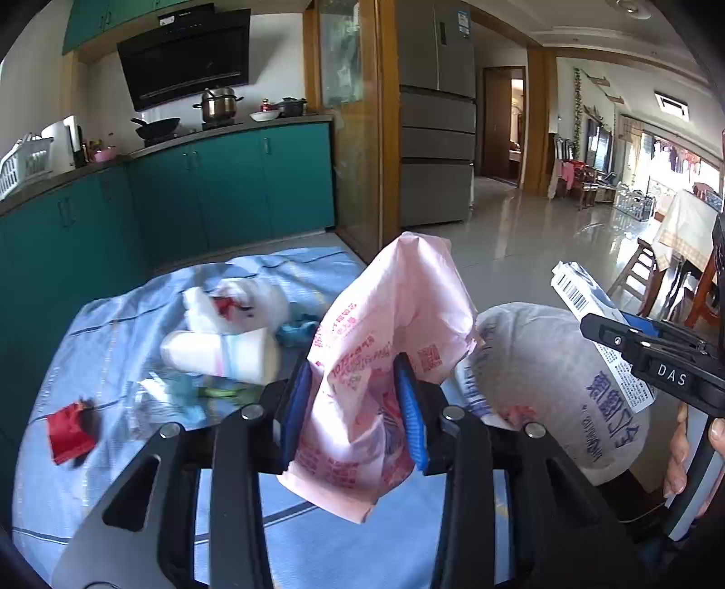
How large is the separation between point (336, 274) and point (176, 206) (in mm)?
1473

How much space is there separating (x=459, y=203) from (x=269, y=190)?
4.477 feet

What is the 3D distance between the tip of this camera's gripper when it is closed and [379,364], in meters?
0.029

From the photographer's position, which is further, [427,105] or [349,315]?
[427,105]

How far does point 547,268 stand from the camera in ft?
4.747

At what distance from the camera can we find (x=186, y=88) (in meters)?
1.293

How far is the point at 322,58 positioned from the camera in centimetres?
135.5

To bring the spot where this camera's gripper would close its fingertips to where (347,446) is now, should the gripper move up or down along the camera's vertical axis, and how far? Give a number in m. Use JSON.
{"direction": "down", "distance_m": 0.018}

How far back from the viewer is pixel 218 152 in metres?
1.316

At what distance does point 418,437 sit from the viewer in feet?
0.238

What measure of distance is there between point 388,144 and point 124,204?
1419 mm

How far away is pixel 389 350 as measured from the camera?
108 millimetres

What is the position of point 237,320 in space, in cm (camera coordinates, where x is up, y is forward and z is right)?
(-2.5, 22.8, -9.9)

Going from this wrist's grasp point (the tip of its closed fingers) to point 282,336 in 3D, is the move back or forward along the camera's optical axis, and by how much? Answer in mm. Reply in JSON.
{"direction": "forward", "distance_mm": 124}

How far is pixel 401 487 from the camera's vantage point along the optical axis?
0.158 metres

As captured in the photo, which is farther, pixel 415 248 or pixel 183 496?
pixel 415 248

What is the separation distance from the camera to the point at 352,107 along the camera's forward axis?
1.214 meters

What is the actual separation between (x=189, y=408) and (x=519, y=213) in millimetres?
3026

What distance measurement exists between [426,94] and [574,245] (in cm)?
169.8

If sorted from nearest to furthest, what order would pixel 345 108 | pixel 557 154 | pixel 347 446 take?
pixel 347 446 → pixel 345 108 → pixel 557 154

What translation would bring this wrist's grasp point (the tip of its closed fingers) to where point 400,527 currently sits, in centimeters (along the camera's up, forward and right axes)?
(-12.0, 0.1, 3.2)

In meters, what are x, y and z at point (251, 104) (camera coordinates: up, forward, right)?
(1.364, 1.609, -0.732)

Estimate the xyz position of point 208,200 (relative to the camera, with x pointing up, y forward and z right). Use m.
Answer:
(0.535, 1.433, -0.846)

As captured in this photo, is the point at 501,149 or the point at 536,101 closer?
the point at 536,101

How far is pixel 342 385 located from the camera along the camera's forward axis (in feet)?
0.308

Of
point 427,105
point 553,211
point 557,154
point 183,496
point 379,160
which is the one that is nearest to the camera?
point 183,496

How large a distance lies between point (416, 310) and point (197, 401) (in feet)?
0.652
